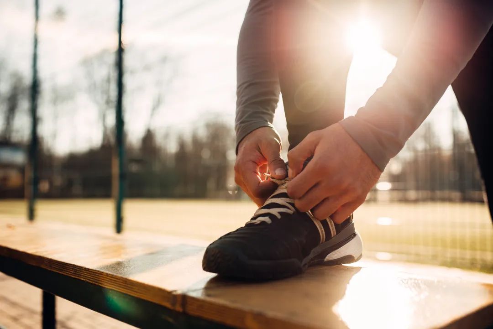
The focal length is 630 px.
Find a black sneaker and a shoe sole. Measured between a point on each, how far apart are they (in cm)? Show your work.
Black sneaker: at (282, 242), depth ≈ 95.4 cm
Shoe sole: at (288, 267), depth ≈ 94.5 cm
Offset across the image ≈ 3.7 cm
Depth offset = 95.4 - 94.5 = 0.9 cm
Total distance = √(offset across the image² + depth offset²) = √(3.7² + 0.9²) = 3.8 cm
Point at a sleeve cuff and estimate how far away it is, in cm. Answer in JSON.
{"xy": [366, 141], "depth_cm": 92.8}
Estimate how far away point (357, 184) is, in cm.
93.5
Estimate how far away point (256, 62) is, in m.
1.397
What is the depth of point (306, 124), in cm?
120.4
